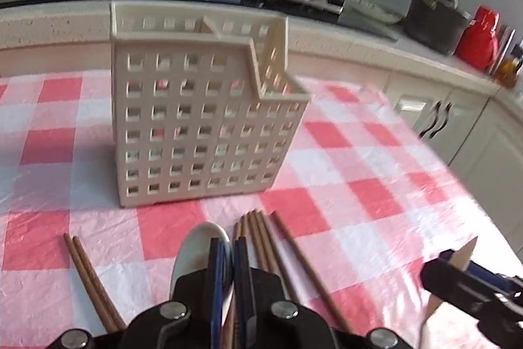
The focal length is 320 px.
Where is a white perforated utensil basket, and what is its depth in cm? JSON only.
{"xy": [208, 106], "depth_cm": 21.0}
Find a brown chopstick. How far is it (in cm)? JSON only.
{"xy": [337, 316], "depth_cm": 21.3}
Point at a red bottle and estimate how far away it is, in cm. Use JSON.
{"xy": [478, 43], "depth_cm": 80.1}
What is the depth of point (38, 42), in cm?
33.5
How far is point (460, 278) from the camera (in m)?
0.12
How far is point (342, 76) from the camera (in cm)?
55.7
